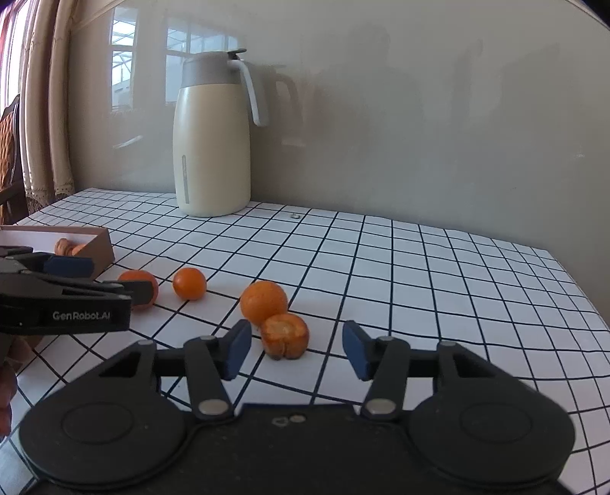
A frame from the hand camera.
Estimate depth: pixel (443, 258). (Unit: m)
About 0.355 m.
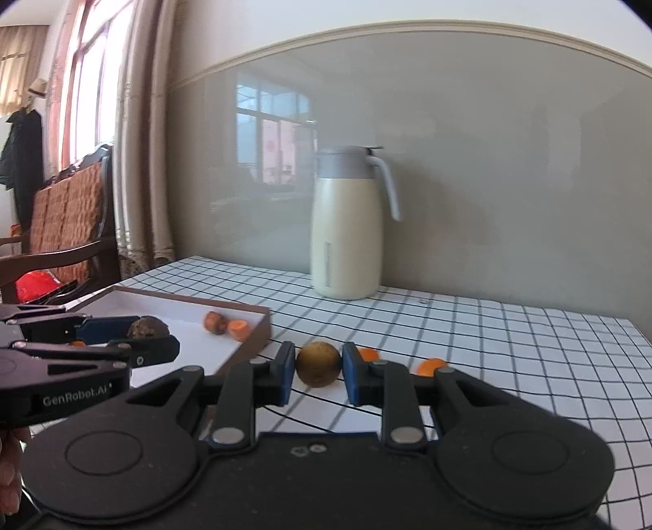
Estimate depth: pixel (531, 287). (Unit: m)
About 0.497 m.
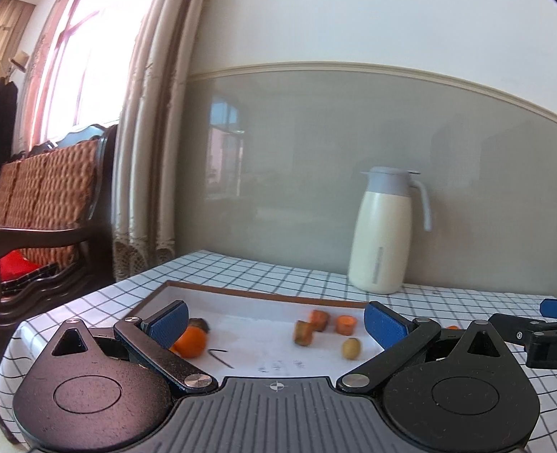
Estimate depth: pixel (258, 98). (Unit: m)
About 0.711 m.
